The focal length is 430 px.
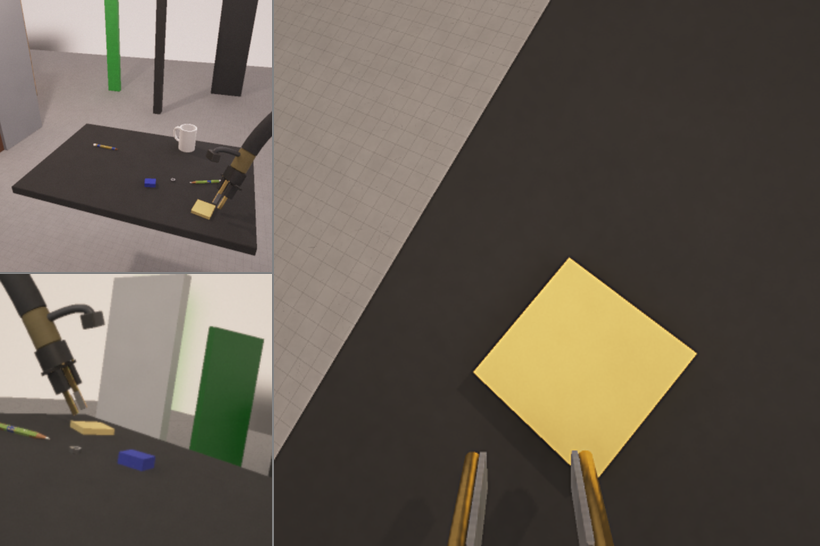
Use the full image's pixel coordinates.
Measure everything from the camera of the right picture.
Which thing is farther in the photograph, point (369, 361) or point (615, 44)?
point (615, 44)

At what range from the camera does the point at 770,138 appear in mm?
170

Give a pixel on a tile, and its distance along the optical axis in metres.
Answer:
[584, 365], 0.149 metres

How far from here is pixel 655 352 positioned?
14.7 cm

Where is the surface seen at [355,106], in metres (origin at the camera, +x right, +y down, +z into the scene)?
(-0.452, -0.393, 1.003)

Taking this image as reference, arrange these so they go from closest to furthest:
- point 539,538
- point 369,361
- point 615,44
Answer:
point 539,538, point 369,361, point 615,44

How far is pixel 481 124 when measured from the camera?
195 millimetres

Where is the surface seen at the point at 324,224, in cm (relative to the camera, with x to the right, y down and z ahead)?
(-48.7, -10.6, 92.8)

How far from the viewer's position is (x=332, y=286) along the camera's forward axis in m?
0.884

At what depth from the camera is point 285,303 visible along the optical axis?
893mm

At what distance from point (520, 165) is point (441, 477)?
0.416 ft

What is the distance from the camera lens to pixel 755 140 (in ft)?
0.561

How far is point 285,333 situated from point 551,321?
90.7 centimetres

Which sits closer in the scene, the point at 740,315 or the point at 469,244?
the point at 740,315

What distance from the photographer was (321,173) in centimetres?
96.8

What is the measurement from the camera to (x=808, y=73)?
6.88 inches

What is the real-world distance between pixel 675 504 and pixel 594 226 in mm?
100

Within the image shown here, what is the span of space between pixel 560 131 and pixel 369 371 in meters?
0.127
